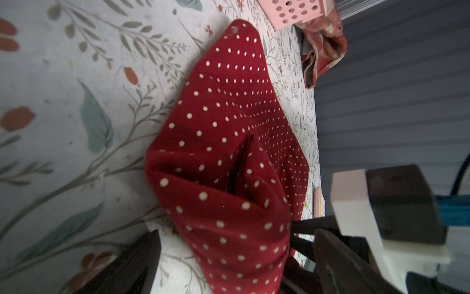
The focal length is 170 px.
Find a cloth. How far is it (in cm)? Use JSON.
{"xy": [325, 44], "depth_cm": 48.7}
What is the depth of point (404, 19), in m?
0.50
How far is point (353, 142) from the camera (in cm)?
57.1
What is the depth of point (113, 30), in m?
0.09
